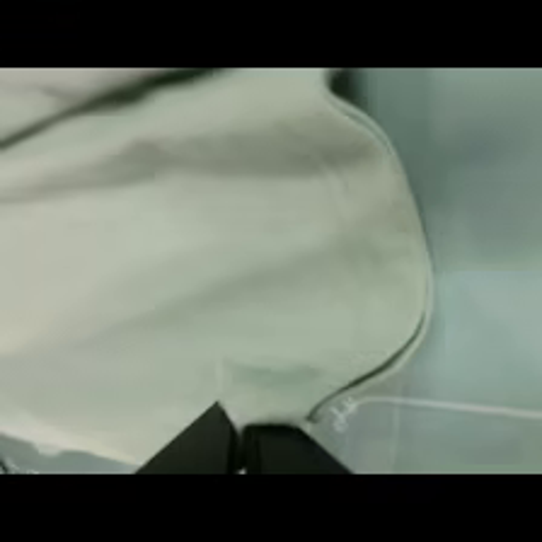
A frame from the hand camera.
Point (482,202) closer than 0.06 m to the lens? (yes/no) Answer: no
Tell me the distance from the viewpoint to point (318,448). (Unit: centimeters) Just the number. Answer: 14.6
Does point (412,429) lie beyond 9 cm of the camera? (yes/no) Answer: yes
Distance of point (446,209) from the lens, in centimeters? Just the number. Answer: 15.9
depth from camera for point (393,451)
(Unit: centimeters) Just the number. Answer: 22.2
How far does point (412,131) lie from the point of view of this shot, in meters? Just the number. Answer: 0.152
